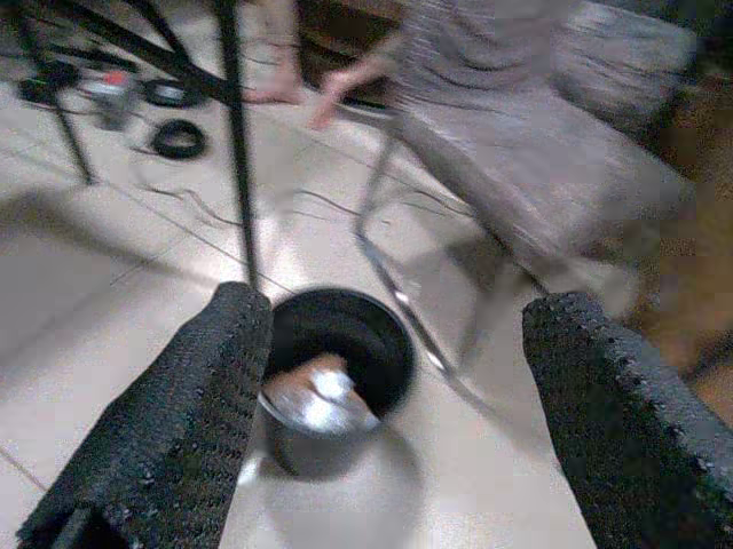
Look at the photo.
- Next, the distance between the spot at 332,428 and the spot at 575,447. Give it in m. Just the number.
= 0.702
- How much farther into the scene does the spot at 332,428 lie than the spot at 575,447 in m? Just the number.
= 0.658
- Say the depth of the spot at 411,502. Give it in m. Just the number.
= 0.750
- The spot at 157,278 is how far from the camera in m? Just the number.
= 0.969
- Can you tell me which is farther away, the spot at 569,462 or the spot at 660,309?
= spot at 660,309
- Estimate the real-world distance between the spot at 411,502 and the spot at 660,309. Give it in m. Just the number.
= 0.595
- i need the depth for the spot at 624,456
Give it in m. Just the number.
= 0.067
